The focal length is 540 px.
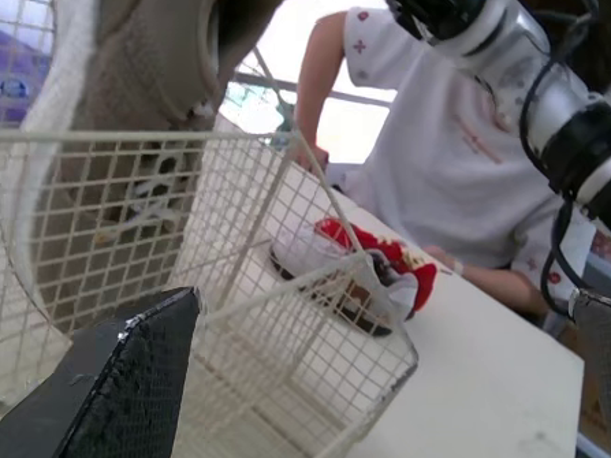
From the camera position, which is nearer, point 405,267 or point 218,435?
point 218,435

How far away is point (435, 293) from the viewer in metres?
0.687

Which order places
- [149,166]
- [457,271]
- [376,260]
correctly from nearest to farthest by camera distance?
[149,166] < [376,260] < [457,271]

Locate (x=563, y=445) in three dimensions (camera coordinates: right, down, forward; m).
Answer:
(0.256, 0.213, 0.507)

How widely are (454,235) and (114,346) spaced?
927 millimetres

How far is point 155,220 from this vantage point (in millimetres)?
288

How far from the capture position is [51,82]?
24.9cm

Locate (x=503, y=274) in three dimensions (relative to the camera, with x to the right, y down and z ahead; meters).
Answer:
(0.350, 0.079, 0.932)

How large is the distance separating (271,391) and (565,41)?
0.314 m

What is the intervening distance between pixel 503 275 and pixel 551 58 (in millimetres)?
642

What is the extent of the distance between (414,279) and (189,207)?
11.08 inches

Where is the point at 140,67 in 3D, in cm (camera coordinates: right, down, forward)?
(-6.7, -6.6, 23.1)

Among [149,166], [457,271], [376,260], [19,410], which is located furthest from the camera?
[457,271]

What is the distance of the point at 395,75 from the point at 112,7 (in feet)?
2.725

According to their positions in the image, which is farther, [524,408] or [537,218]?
[537,218]

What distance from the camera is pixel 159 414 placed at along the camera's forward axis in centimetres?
8.1

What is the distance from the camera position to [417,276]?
1.853ft

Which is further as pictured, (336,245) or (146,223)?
(336,245)

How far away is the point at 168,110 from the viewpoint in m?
0.241

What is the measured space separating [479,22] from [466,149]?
629 mm

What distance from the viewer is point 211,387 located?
0.380m

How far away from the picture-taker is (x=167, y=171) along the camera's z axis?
0.272 m

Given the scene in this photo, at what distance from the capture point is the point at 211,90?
237mm
